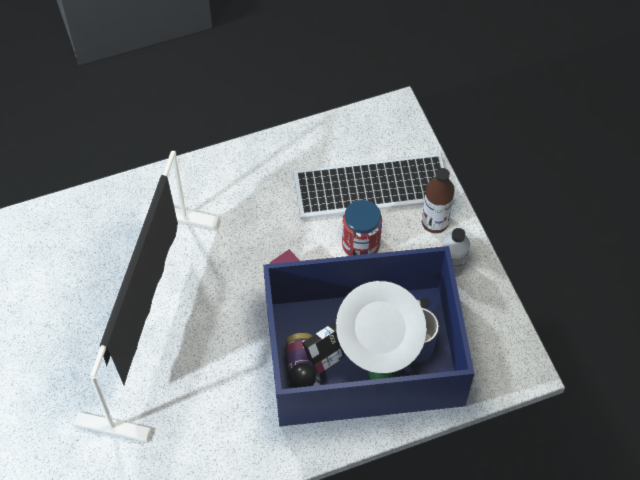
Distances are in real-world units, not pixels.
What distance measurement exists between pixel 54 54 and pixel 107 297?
1.587 m

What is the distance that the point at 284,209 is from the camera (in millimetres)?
2836

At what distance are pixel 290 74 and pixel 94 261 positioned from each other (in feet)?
4.741

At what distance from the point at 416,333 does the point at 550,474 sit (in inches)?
38.55

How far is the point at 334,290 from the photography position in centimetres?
268.2

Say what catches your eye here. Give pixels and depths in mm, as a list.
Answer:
- keyboard [365,184]: 2854 mm
- jar [361,228]: 2659 mm

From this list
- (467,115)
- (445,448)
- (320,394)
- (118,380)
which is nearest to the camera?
(320,394)

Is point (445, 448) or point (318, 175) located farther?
point (445, 448)

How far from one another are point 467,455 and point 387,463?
0.223 metres

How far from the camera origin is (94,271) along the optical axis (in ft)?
9.026

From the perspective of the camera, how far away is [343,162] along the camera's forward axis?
2.904 meters

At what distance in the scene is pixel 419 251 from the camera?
8.473ft

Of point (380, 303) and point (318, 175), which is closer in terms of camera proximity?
point (380, 303)

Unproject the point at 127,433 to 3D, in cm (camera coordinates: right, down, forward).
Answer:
(-40.4, 40.6, 254.0)

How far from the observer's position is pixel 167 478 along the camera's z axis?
2.503m

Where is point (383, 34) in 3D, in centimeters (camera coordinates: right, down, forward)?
(21.5, -69.6, 409.9)

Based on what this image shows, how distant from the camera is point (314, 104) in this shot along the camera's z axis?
3949 millimetres

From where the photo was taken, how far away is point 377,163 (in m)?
2.882
